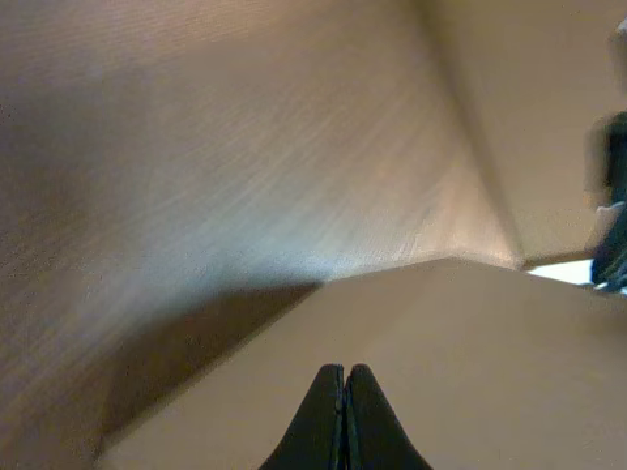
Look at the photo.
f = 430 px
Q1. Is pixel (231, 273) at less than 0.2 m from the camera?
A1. Nope.

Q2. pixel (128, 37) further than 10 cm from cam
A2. Yep.

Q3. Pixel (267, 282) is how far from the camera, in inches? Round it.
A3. 11 in.

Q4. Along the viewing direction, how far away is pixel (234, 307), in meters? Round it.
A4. 0.25 m.

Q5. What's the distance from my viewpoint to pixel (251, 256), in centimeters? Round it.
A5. 27 cm.

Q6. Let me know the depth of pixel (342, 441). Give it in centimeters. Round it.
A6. 7 cm.

